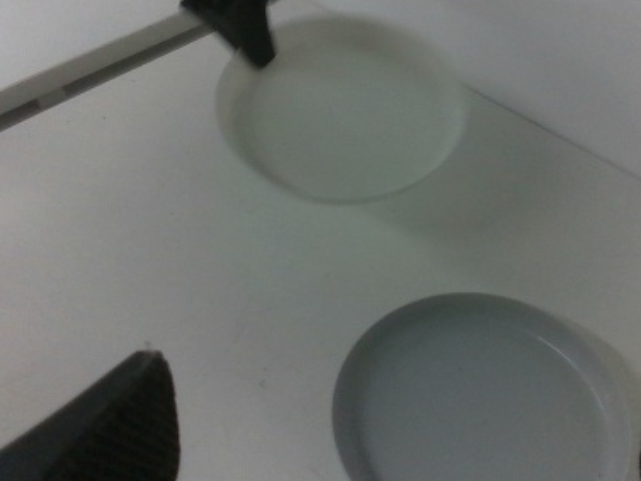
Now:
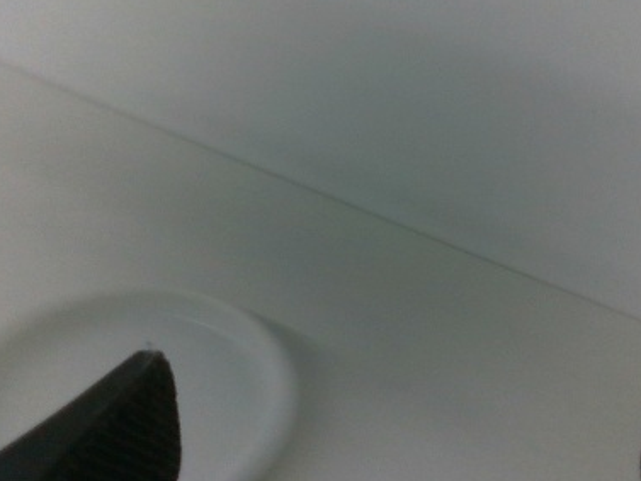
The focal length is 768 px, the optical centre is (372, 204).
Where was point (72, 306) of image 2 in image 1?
[430, 312]
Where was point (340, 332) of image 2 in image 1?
out of view
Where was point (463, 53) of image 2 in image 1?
out of view
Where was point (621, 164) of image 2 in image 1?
out of view
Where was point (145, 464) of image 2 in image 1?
on the gripper
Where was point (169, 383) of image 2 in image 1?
on the gripper
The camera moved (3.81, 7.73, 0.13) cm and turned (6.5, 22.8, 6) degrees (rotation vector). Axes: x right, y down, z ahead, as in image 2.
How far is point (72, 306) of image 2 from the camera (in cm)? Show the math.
Match in image 1: (430, 312)
Lens distortion: small
Without the rotation = (430, 312) rotated by (-6.5, -22.8, -6) degrees = (130, 421)
Disparity in y = 421 − 306 = 115 px
Pixels from centre = 421 − 204 = 217 px
Depth = (focal length × move down − pixels from centre × move ahead) / disparity = (768 × 7.73 − 217 × 0.13) / 115 = (5936.64 − 28.21) / 115 = 5908.43 / 115 = 51.4 cm
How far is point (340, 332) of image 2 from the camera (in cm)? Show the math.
Match in image 1: out of view, so can't triangulate
Depth by eye ≈ 54.5 cm
